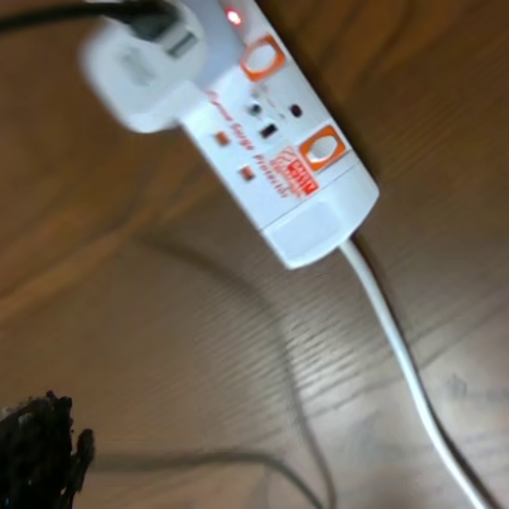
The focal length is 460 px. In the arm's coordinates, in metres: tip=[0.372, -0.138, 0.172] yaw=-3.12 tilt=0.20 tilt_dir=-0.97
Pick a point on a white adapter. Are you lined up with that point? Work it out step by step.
White adapter: at (139, 64)
Spot straight below the gripper: (316, 240)
Offset right in the picture ≈ -0.079 m
Offset up in the picture ≈ 0.087 m
Picture right, in the arm's axes = (cos(yaw), sin(yaw)) = (cos(-3.12), sin(-3.12)) = (-1.000, -0.022)
Picture up, in the arm's axes = (-sin(yaw), cos(yaw)) = (0.022, -1.000)
Move = offset right × picture right + offset up × picture up = -0.079 × (-1.000, -0.022) + 0.087 × (0.022, -1.000) = (0.081, -0.085) m
Target = tip + move = (0.372, -0.138) + (0.081, -0.085) = (0.453, -0.223) m
Distance to move = √(0.081² + (-0.085)²) = 0.117 m
Lined up (within 0.02 m)? 0.117 ≥ 0.02, so no
